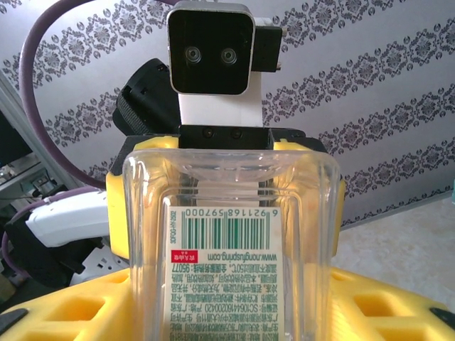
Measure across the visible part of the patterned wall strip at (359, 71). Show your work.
True span ≈ 6.4 cm
Endpoints: (355, 60), (366, 87)
Apparent span = √((366 - 355)² + (87 - 60)²) = 29 px
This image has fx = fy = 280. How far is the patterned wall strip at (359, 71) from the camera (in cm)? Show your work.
Depth = focal length × true span / apparent span = 280 × 6.4 / 29 = 61.8 cm
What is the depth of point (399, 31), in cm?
55.7
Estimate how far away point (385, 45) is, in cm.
56.8
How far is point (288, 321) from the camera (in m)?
0.067
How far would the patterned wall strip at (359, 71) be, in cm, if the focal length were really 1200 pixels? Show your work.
Depth = focal length × true span / apparent span = 1200 × 6.4 / 29 = 264.8 cm
